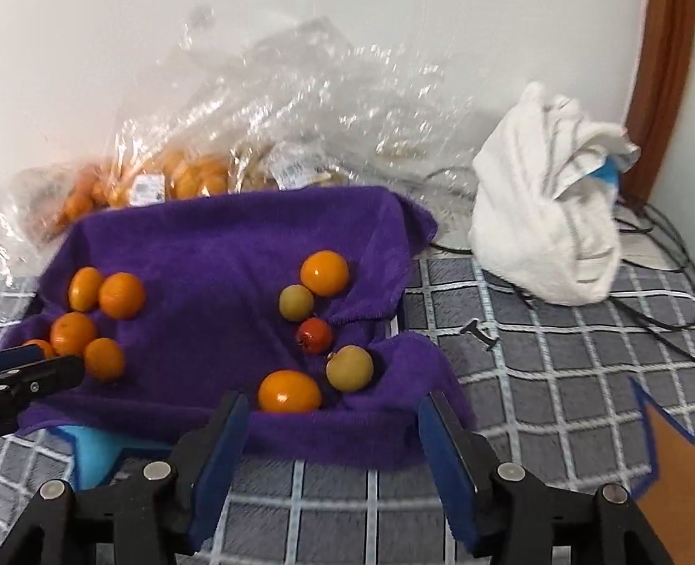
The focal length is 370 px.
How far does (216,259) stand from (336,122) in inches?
7.43

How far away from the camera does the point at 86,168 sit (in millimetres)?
398

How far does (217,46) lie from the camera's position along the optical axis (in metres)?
0.35

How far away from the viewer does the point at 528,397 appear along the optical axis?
0.693 feet

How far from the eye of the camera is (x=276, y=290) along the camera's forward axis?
11.07 inches

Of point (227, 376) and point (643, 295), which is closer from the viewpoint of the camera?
point (227, 376)

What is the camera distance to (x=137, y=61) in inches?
13.97

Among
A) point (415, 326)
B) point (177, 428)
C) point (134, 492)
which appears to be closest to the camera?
point (134, 492)

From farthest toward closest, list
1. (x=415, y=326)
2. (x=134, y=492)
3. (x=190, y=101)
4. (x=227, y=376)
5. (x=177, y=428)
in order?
(x=190, y=101), (x=415, y=326), (x=227, y=376), (x=177, y=428), (x=134, y=492)

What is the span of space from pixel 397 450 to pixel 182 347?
168 mm

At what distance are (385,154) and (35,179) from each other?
0.45 metres

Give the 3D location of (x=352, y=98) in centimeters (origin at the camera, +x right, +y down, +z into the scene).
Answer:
(0.6, -19.3, 35.4)

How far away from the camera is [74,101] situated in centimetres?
37.6

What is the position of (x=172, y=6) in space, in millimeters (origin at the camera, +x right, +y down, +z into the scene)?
(-200, -332, 313)

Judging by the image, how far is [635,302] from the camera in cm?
26.3

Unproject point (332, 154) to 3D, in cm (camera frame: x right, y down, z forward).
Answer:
(-1.4, -12.6, 35.0)

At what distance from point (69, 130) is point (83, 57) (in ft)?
0.39

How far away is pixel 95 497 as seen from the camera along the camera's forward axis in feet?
0.19

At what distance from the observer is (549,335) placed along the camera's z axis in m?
0.24

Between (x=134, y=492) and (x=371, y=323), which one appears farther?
(x=371, y=323)

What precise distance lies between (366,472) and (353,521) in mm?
30

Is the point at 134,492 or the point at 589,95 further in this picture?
the point at 589,95

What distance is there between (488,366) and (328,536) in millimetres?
145
